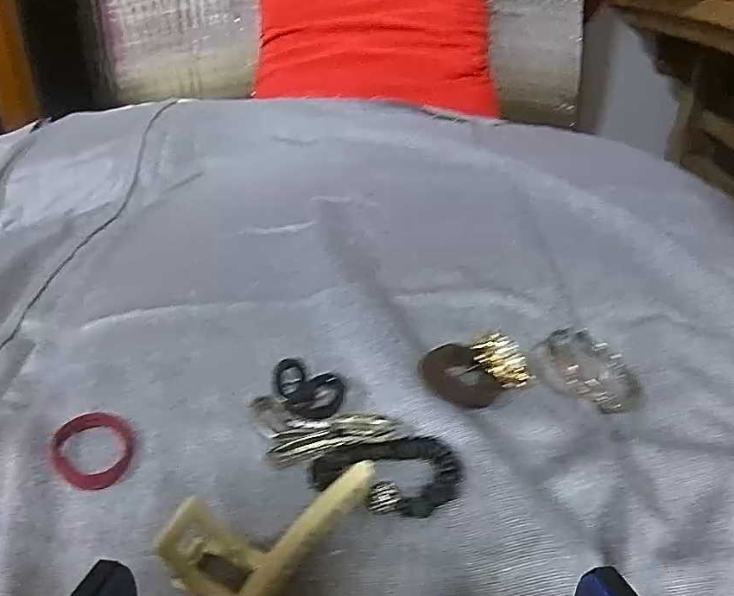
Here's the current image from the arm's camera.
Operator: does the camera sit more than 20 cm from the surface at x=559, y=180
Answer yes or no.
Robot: yes
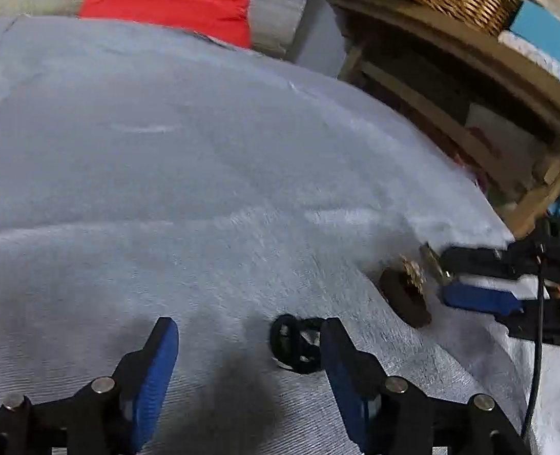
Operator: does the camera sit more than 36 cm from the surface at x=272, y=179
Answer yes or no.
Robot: no
